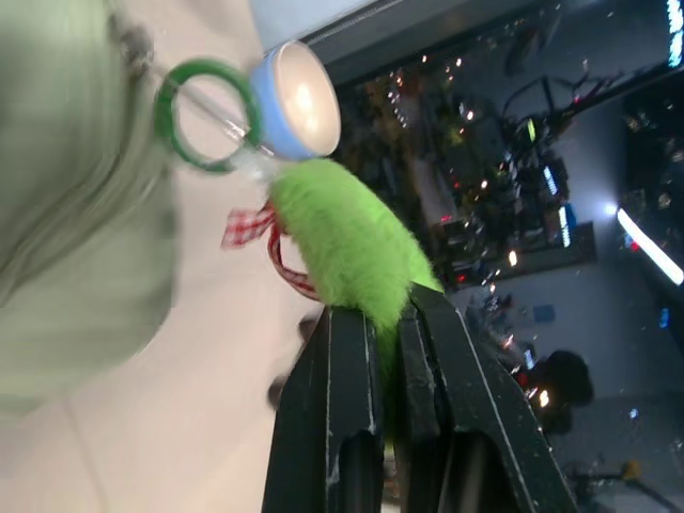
Operator: What distance is the green plush keychain near (352, 247) from the camera at?
1. 6.3 inches
2. 3.3 inches
Robot: 2
Operator: What's the camera's distance to the spot at (381, 292)?
1. 3.0 inches
2. 14.0 inches
3. 6.5 inches
Robot: 1
Operator: how far apart the spot at (381, 292) and the green plush keychain near (352, 247)
Measure in inches.
Robot: 0.5 inches.
Operator: Is the spot at (278, 208) more remote from the camera than the spot at (453, 350)?
1. Yes
2. No
Robot: 1
Operator: What is the distance between the camera and the spot at (352, 193)?
1. 3.8 inches
2. 6.3 inches
Robot: 1
Operator: Tell me the distance between the camera and the spot at (358, 242).
1. 8.2 inches
2. 3.3 inches
3. 5.2 inches
Robot: 2
Operator: Need depth of the spot at (403, 412) from the camera.
1. 2.5 inches
2. 9.3 inches
3. 4.8 inches
Robot: 1
